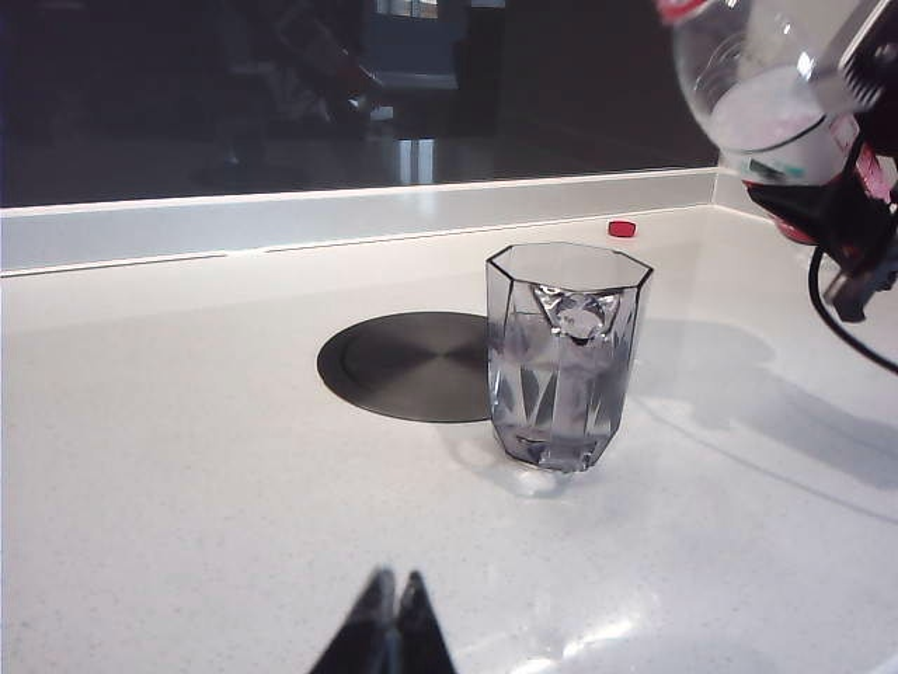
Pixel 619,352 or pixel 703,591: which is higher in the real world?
pixel 619,352

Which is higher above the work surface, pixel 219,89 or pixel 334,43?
pixel 334,43

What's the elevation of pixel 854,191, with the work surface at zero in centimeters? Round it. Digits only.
14

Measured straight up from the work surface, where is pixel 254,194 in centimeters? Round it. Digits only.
6

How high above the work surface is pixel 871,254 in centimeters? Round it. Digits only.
12

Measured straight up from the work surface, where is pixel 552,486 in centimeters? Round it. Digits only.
0

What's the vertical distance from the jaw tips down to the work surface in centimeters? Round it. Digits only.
12

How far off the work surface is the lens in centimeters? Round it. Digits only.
20

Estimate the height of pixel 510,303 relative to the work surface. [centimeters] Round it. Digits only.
9

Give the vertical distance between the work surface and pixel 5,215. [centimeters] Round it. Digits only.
5

